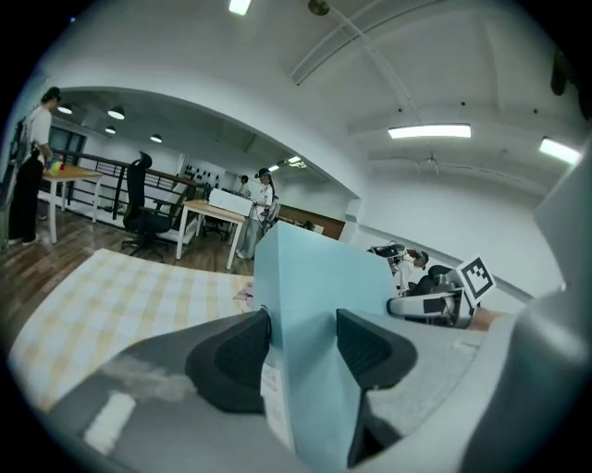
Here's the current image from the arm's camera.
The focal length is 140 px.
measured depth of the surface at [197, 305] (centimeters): 28
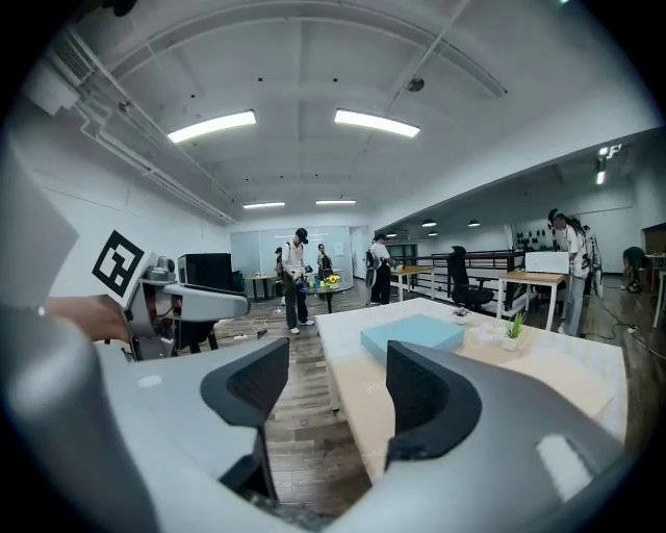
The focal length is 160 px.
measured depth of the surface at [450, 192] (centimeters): 251
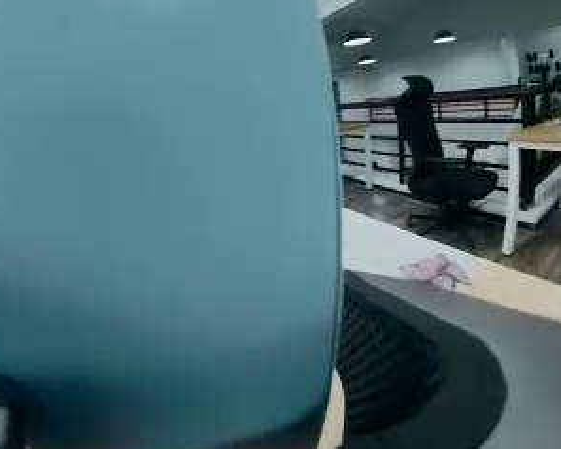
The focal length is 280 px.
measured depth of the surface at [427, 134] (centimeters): 200
